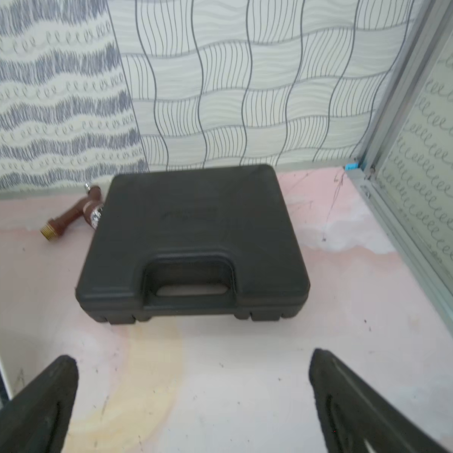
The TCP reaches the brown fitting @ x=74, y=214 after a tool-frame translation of 178 mm to the left, 73 mm down and 282 mm forward.
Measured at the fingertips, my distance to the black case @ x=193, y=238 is 181 mm.
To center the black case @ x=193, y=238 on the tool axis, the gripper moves 1 mm to the right and 50 mm down.
